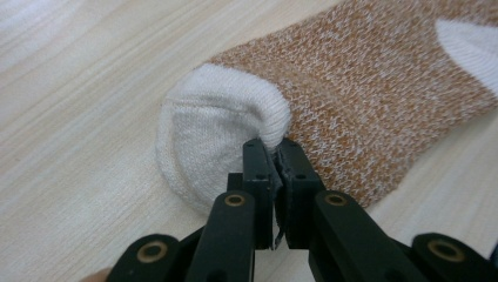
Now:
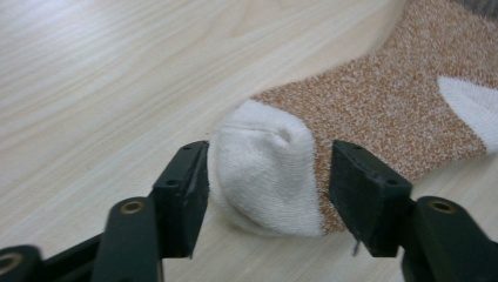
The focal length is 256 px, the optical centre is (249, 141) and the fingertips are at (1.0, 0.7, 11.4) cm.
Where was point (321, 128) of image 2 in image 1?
[302, 95]
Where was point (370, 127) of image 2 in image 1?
[359, 95]
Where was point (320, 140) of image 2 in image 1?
[298, 114]
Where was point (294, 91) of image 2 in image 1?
[263, 55]
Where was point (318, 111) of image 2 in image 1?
[296, 76]
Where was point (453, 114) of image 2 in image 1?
[456, 66]
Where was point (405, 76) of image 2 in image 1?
[403, 21]
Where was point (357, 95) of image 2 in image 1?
[340, 57]
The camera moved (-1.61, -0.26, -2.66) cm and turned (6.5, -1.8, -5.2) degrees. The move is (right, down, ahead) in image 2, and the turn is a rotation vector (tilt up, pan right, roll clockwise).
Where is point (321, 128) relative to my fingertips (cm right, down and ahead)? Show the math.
Match in image 1: (302, 95)
Lens distortion: small
Without the rotation = (302, 95) rotated by (-6.5, 1.8, 5.2) degrees = (312, 130)
Disparity in x = 312 - 321 = -9 px, too small to triangulate
Depth ≈ 16.4 cm
Right of the camera = (x - centre x) · depth / focal length = (321 - 249) · 16.4 / 256 = 4.6 cm
Down from the camera = (y - centre y) · depth / focal length = (128 - 141) · 16.4 / 256 = -0.8 cm
Offset = (right, down, depth) - fingertips = (4.6, -0.8, 16.4) - (1.0, 0.7, 11.4) = (3.6, -1.5, 5.0) cm
Between the fingers? no
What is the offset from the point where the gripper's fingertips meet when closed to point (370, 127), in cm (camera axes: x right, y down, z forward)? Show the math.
Match in image 1: (359, 95)
Lens distortion: small
Without the rotation = (359, 95) rotated by (-6.5, 1.8, 5.2) degrees = (370, 135)
Disparity in y = 135 - 127 = 8 px, too small to triangulate
Depth ≈ 16.8 cm
Right of the camera = (x - centre x) · depth / focal length = (370 - 249) · 16.8 / 256 = 7.9 cm
Down from the camera = (y - centre y) · depth / focal length = (127 - 141) · 16.8 / 256 = -0.9 cm
Offset = (right, down, depth) - fingertips = (7.9, -0.9, 16.8) - (1.0, 0.7, 11.4) = (6.9, -1.6, 5.4) cm
Between the fingers? no
